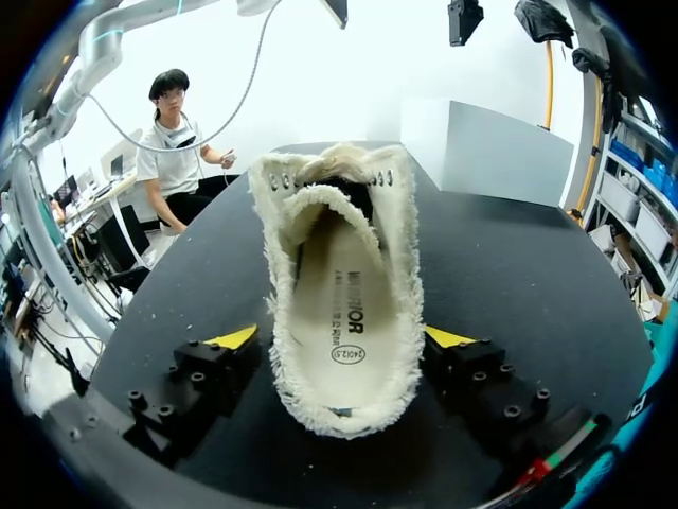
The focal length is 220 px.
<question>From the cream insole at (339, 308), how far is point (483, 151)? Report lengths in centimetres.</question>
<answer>The distance is about 30.8 centimeters.</answer>
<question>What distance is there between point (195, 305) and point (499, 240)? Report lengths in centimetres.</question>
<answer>Straight line: 31.7 centimeters.</answer>
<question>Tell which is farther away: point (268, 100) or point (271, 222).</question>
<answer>That would be point (268, 100).</answer>
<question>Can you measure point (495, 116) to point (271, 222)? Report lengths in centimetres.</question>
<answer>Somewhere around 32.6 centimeters.</answer>
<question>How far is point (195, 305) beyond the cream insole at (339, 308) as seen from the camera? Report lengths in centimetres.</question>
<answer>The gap is 4.3 centimeters.</answer>
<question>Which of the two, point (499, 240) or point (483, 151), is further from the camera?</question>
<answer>It's point (483, 151).</answer>
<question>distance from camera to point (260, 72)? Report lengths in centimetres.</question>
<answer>99.8 centimeters from the camera.</answer>
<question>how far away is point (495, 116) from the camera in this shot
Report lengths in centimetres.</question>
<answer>21.2 centimeters or so.</answer>
